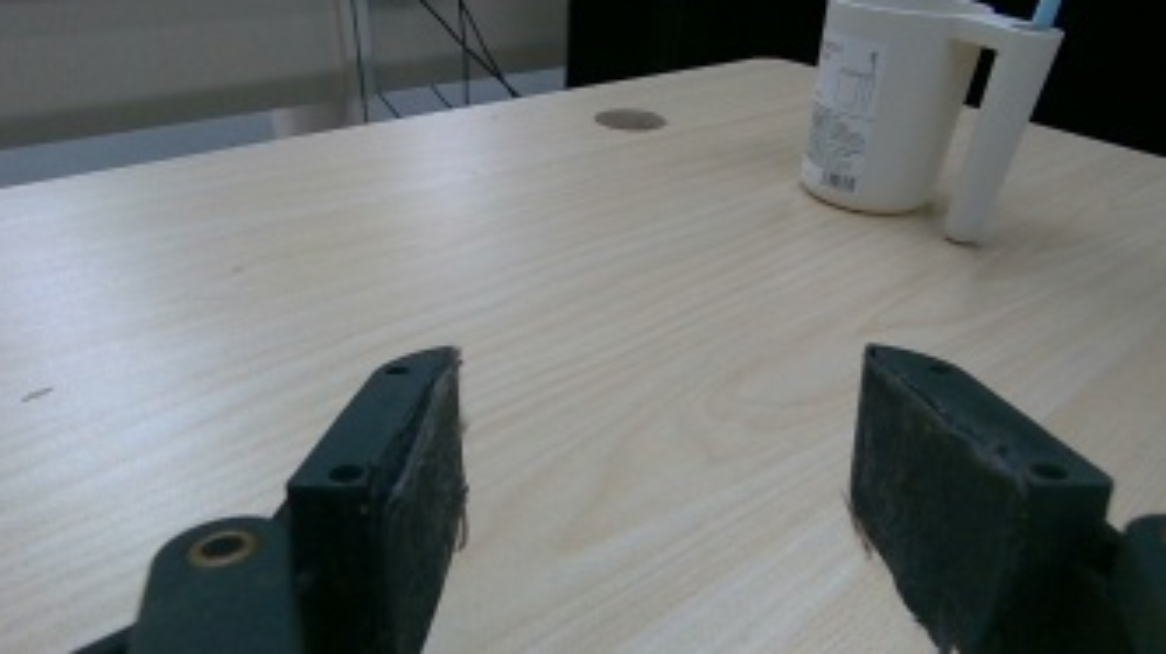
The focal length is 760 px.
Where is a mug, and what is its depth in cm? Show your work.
Pixel: (905, 40)
Endpoints: (817, 76), (1018, 137)
Span in the image = √((1018 - 817)² + (137 - 76)²) = 210 px
Actual span ≈ 9.6 cm
Depth = focal length · actual span / span in the image = 760 · 9.6 / 210 = 34.7 cm
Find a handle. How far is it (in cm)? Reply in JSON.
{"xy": [1024, 43], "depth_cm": 30.8}
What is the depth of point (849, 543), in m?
0.201
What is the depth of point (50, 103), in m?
1.256
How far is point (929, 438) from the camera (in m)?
0.084
